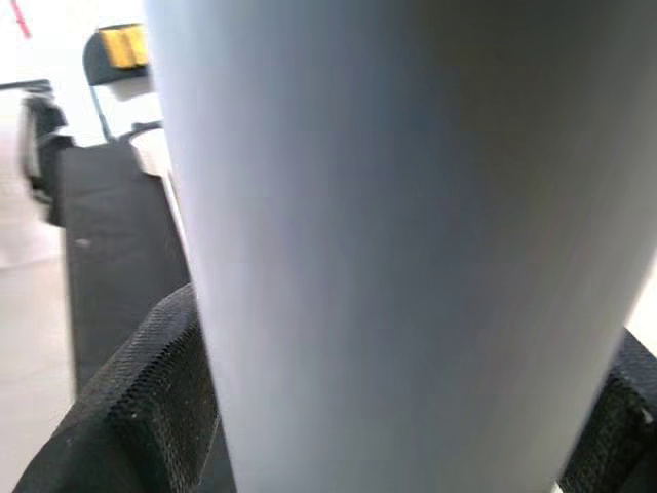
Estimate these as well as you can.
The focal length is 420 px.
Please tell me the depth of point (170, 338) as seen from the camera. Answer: About 65 mm
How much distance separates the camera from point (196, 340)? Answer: About 67 mm
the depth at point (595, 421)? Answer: About 63 mm
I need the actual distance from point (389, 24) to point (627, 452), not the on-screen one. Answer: About 67 mm
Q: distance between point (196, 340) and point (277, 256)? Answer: About 27 mm
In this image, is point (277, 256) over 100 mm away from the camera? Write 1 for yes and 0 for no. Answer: 0
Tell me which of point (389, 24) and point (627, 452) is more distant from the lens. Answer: Point (627, 452)
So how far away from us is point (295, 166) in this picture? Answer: About 45 mm
